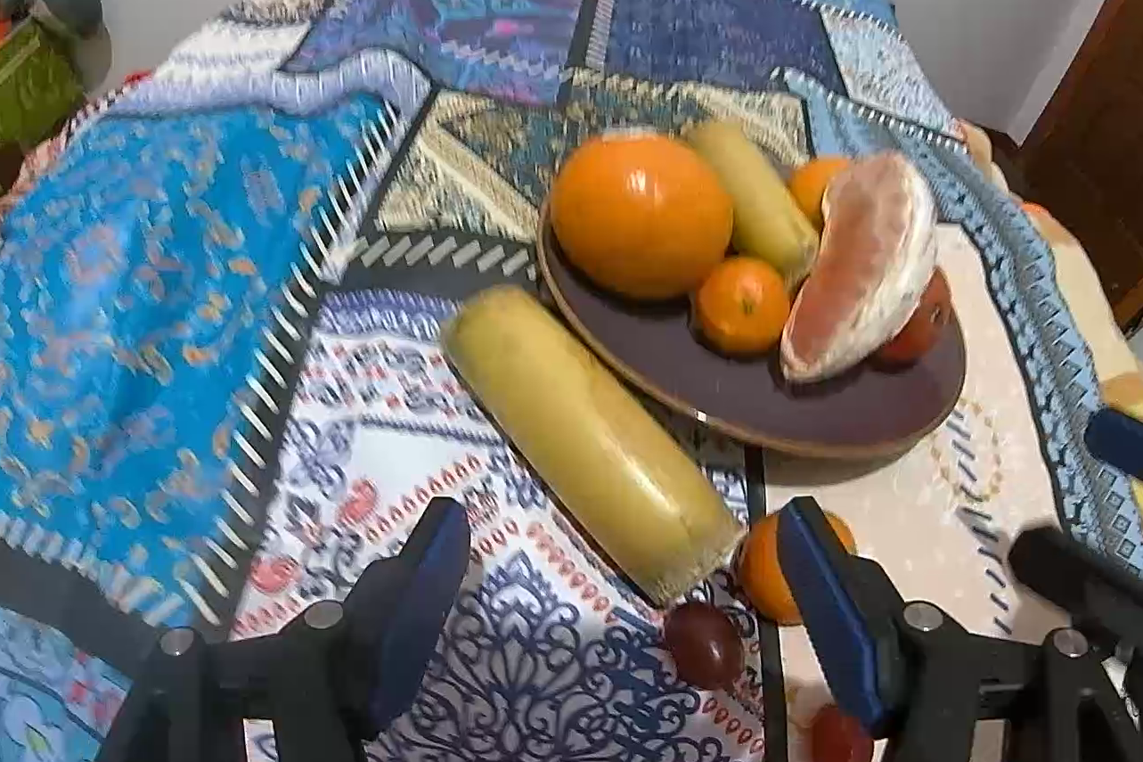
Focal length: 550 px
Operator: Would the dark brown plate at (804, 414) be on the left or right hand side of a person looking over the camera's shoulder?
Robot: Right
Operator: Which way would a fan aimed from the long yellow fruit at (590, 441) at the peeled pomelo wedge push the air, left or right as seen by the camera?
Robot: Right
Operator: After turning the printed photo 360 degrees, which side of the long yellow fruit at (590, 441) is the peeled pomelo wedge on, right or left?
Robot: Right
Operator: Would the small mandarin at (743, 307) sit on the right once the photo is rotated through 180 degrees?
Robot: No
Operator: Would nudging the camera rightward bring the patterned blue patchwork cloth at (180, 325) closer to the middle of the view?
Robot: No
